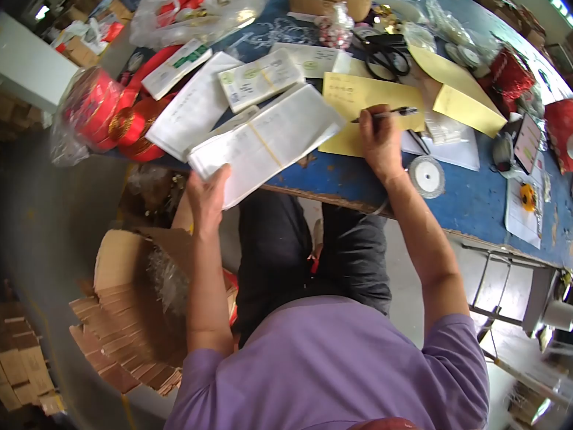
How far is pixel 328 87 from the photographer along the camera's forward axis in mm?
383

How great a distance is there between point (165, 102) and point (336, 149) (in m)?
0.363

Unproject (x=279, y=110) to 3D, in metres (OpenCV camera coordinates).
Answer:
(-0.012, -0.191, 0.382)

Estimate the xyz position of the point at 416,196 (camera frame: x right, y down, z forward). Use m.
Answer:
(0.218, -0.030, 0.334)

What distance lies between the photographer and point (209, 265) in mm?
346

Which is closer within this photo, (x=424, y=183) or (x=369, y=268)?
(x=424, y=183)

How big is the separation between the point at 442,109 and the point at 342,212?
0.319m

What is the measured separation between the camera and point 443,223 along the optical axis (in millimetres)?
368

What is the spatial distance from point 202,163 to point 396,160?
31.9cm

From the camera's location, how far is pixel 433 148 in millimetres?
366

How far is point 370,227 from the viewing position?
0.491 metres

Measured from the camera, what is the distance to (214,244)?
1.168 ft

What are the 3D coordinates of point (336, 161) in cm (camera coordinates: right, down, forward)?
(8.9, -9.4, 39.0)

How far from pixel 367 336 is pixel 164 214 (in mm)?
994

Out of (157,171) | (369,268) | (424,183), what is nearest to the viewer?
(424,183)

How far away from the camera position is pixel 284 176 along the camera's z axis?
40.0 cm

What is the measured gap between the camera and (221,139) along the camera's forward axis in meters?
0.366

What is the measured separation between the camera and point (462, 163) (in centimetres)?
36.2

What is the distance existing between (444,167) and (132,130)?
24.95 inches

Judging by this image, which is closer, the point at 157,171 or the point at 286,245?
the point at 286,245

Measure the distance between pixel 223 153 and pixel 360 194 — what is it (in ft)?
0.821

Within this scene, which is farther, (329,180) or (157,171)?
(157,171)

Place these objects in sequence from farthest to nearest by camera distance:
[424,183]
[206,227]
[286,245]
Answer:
[286,245], [424,183], [206,227]
